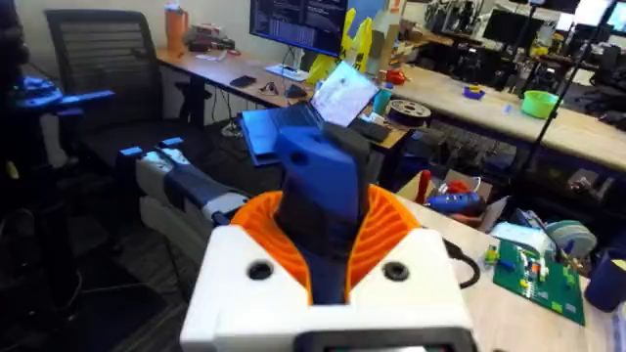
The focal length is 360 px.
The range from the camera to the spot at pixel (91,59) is 1.72 meters.
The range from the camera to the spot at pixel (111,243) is 1.70 meters.
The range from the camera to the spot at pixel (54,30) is 1.59 meters.
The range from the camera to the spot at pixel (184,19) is 2.06 meters.
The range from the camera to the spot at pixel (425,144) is 2.72 meters.
